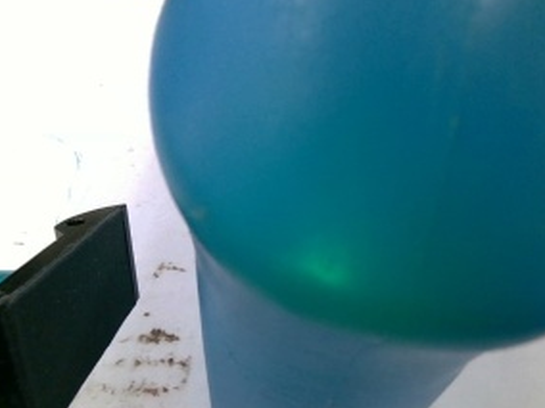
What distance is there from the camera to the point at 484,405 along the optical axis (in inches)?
6.72

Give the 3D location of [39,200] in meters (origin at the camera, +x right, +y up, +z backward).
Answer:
(-0.121, 0.002, -0.224)

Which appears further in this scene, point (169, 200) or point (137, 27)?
point (137, 27)

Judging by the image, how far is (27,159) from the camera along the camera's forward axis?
0.239 m

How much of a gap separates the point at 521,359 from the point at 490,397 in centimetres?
2.7

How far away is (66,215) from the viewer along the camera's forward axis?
0.716ft

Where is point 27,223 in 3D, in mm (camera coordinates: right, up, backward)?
(-122, -10, -214)

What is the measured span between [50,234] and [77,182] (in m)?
0.034

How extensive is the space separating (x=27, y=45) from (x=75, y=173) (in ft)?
0.447

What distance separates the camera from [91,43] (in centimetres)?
31.3

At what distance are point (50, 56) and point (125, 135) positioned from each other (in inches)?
3.95

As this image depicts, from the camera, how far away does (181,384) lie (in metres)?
0.170

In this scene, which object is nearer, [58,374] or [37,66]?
[58,374]

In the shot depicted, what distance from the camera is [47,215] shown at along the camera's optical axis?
0.218m

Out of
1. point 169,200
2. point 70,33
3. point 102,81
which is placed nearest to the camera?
point 169,200

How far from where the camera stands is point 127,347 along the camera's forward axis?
0.584 feet

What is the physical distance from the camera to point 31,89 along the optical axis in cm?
27.7

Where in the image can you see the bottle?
(407, 154)
